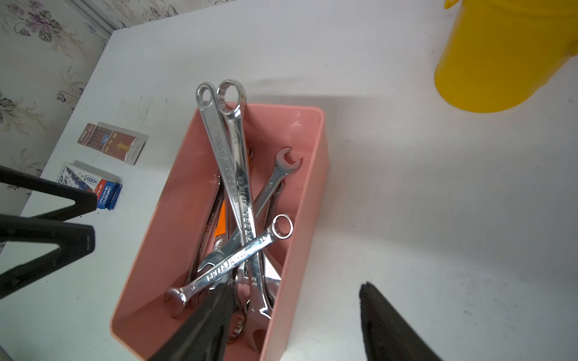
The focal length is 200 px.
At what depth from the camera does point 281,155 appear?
0.26 m

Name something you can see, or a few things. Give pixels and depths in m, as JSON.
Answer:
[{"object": "small wrench", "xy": [241, 256], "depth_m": 0.215}, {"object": "blue packet", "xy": [94, 184], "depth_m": 0.379}]

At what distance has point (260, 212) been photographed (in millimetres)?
252

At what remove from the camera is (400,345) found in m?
0.06

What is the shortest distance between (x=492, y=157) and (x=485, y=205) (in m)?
0.05

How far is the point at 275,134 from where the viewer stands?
25.0 cm

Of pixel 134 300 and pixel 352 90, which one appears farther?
pixel 352 90

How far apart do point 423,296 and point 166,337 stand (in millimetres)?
245

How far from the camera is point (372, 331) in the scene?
3.22 inches

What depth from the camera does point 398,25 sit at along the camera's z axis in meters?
0.28

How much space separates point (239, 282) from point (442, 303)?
0.667 feet

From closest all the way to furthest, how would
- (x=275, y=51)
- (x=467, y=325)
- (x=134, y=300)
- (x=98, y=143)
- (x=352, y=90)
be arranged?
(x=467, y=325)
(x=134, y=300)
(x=352, y=90)
(x=275, y=51)
(x=98, y=143)

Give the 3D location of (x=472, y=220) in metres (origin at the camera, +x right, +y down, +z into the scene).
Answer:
(0.175, 0.035, 0.192)

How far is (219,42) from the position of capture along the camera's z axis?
1.340ft

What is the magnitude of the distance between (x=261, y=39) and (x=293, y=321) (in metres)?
0.41

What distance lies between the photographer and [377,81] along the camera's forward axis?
0.27 m

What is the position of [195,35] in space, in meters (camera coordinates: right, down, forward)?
(-0.206, -0.299, 0.448)

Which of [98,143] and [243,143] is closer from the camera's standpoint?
[243,143]
